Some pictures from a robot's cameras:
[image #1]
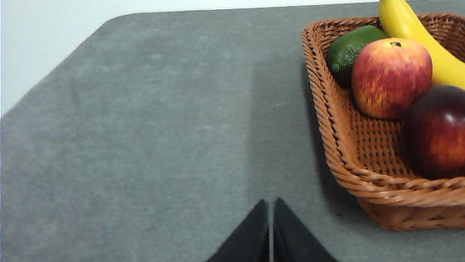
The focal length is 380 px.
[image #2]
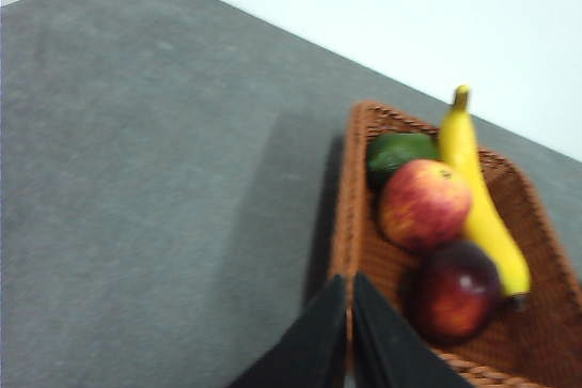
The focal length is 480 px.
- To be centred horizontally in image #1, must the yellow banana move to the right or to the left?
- Left
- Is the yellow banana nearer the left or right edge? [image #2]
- Right
